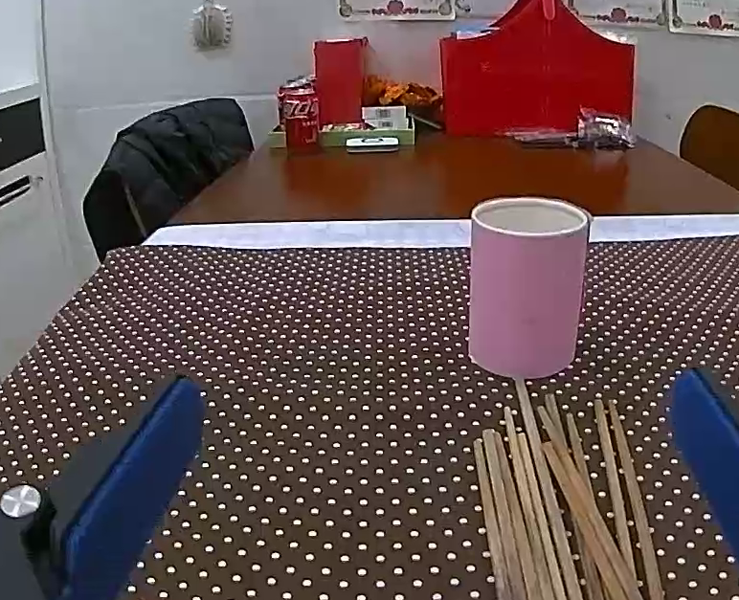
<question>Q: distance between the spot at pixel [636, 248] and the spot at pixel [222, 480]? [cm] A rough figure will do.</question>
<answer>Approx. 48 cm.</answer>
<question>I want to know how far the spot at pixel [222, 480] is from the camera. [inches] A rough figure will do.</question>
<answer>Approx. 13 in.</answer>
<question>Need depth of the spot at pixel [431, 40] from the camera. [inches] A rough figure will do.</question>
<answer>Approx. 50 in.</answer>
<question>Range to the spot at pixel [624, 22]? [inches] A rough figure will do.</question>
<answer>Approx. 48 in.</answer>
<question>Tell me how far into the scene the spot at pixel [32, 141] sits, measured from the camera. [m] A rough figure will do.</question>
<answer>Approx. 1.36 m.</answer>
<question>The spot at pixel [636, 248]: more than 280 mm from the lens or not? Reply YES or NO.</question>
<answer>YES.</answer>
